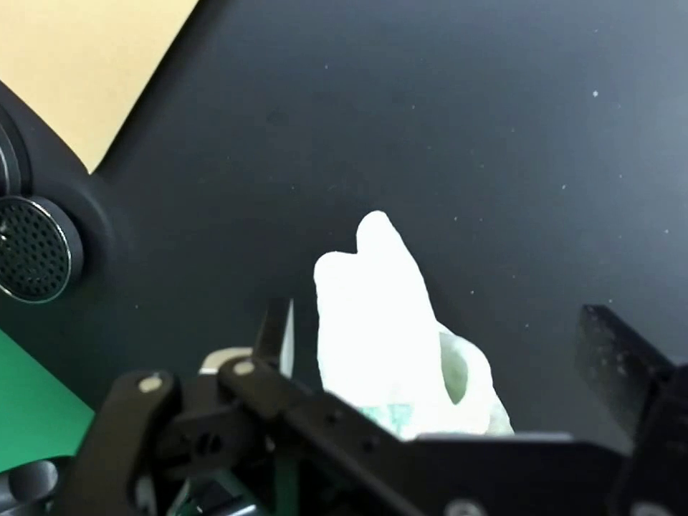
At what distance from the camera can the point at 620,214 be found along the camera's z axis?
0.345 m

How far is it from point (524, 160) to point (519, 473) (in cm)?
29.3

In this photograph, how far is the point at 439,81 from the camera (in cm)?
34.6

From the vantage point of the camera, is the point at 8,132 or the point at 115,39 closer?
the point at 115,39

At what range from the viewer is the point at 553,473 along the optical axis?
88mm

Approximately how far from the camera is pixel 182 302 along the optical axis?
0.445m

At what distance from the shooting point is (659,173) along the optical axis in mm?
333

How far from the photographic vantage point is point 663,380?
4.78 inches

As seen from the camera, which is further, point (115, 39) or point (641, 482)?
point (115, 39)

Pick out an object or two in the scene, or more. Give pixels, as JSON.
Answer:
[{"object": "cloth", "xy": [378, 322]}]

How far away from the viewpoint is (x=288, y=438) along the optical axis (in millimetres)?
92

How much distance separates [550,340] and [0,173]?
1.494 ft

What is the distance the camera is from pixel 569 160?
343 millimetres

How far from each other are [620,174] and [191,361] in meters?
0.365

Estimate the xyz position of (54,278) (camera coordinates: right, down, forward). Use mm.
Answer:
(-238, 17, 429)

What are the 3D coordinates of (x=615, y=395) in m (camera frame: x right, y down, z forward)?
(0.071, 0.036, 0.138)

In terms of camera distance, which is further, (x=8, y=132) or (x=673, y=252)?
(x=8, y=132)

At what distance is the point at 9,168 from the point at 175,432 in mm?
420
